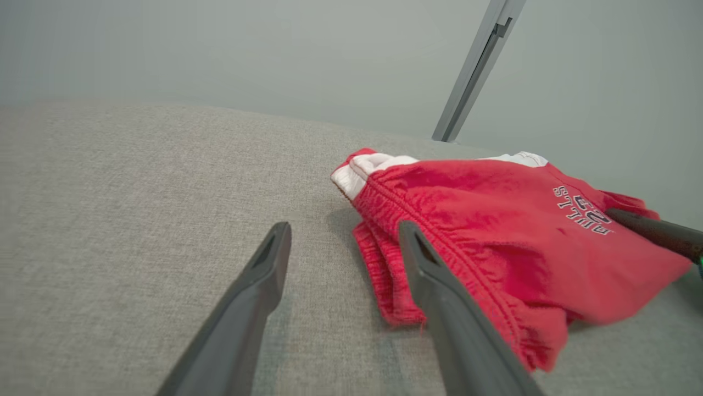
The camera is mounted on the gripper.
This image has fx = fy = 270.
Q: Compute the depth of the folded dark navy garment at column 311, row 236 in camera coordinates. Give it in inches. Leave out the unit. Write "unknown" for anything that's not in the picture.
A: unknown
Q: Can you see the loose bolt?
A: no
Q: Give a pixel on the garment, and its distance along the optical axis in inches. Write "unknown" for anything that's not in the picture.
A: column 495, row 231, 5.4 inches
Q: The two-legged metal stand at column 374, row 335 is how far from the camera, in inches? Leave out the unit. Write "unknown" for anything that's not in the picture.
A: unknown
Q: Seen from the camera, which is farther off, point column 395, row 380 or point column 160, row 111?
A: point column 160, row 111
